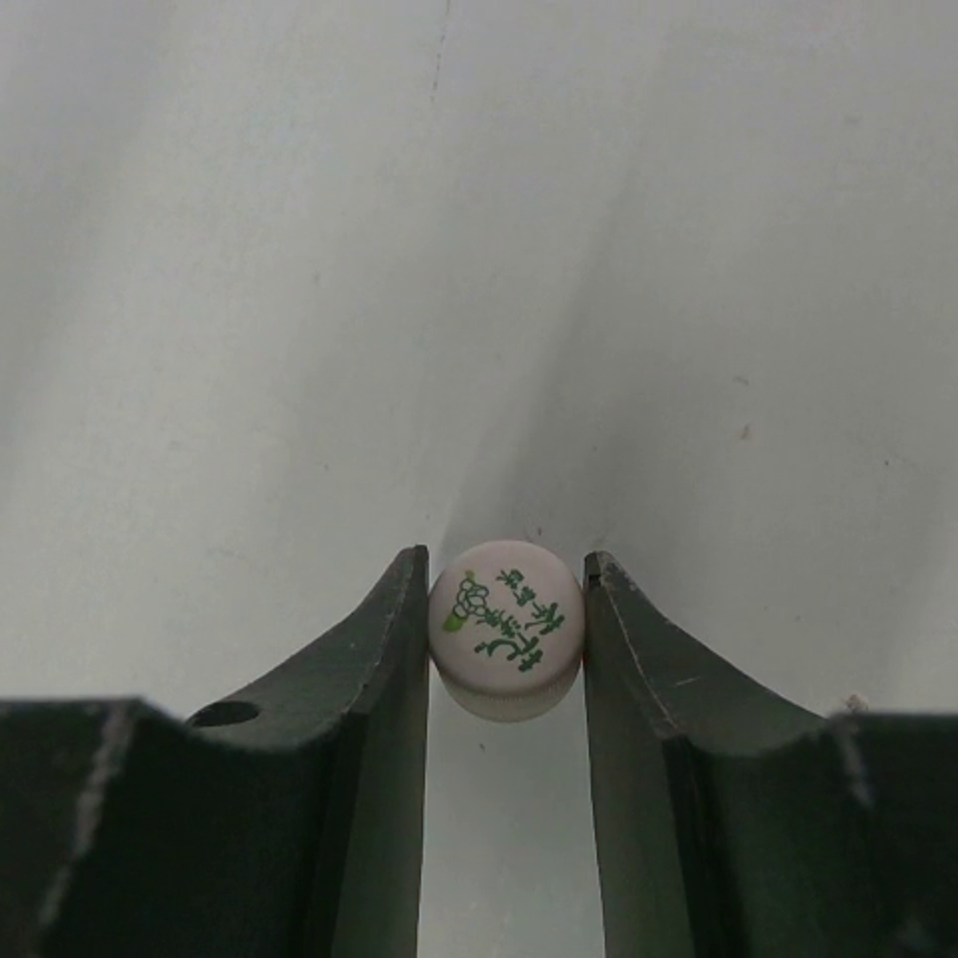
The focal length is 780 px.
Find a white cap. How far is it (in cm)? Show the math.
Position in the image: (505, 603)
Edges: (506, 541), (506, 721)
Size in the image = 721 - 541 = 180 px
Real size ~ 3.0 cm
Depth = focal length * real size / size in the image = 780 * 3.0 / 180 = 13.0 cm
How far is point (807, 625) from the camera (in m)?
0.152
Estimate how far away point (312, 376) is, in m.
0.178
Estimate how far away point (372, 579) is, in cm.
16.9
